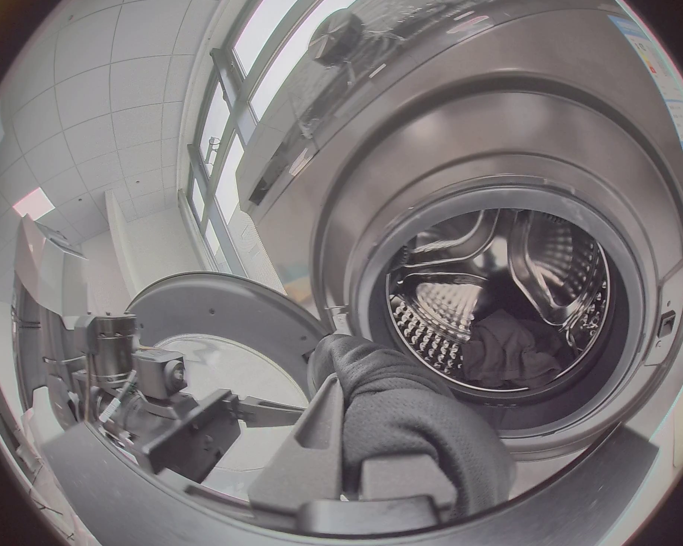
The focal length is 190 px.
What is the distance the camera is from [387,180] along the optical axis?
15.6 centimetres

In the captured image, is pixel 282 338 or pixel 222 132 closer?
pixel 282 338

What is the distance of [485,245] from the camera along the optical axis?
34.0 cm

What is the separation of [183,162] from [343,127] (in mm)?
3710

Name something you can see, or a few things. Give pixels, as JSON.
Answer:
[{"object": "perforated steel drum", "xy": [443, 315]}]

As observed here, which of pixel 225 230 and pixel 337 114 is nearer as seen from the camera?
pixel 337 114

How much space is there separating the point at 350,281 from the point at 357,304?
31mm

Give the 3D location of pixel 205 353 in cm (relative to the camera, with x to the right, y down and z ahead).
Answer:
(-18.8, 11.0, 22.2)

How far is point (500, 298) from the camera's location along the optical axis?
0.35 meters

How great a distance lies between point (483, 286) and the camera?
378 millimetres

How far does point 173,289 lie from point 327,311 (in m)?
0.23

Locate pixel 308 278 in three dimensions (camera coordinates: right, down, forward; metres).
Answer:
(-0.048, 0.009, 0.285)

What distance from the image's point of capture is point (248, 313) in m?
0.24

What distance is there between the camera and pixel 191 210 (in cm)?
305.6

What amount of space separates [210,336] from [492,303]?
0.54 metres

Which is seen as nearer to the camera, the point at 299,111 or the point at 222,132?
the point at 299,111

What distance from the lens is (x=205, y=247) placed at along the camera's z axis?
3153mm

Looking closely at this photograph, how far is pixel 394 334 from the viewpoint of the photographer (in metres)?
0.30
